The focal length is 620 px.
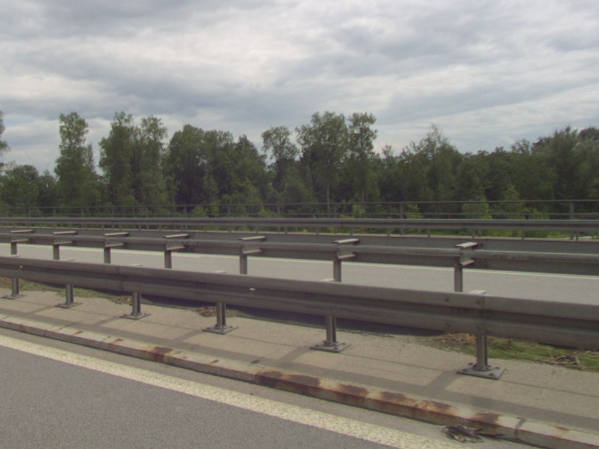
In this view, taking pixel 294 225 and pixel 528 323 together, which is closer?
pixel 528 323

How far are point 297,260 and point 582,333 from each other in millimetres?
3835

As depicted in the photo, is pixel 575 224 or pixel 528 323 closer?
pixel 528 323

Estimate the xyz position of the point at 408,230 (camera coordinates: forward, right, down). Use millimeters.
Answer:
(20523, 3352, 153)

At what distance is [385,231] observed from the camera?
68.6 feet

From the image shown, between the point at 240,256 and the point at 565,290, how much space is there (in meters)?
4.45

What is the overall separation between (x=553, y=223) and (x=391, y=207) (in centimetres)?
529

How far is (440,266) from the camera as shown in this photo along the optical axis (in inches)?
275

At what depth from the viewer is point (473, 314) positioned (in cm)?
495

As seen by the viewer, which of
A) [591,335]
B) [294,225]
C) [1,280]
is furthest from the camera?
[294,225]

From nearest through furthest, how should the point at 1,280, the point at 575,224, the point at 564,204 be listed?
the point at 1,280 → the point at 575,224 → the point at 564,204

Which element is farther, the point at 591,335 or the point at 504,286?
the point at 504,286

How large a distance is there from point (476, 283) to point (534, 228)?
936 cm

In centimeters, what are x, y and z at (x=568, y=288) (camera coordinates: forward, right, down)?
(947, 365, 86)

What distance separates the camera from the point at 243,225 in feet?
78.2

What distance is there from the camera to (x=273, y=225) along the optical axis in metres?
23.1

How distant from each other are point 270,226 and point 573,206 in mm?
9581

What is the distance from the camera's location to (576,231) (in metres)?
18.2

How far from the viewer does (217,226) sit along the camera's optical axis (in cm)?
2453

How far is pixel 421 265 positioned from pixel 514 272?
94 cm

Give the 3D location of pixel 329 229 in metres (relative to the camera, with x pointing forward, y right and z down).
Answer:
(21.96, 0.95, 0.14)

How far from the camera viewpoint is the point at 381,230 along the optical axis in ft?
68.9

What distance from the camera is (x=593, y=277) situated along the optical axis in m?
6.28
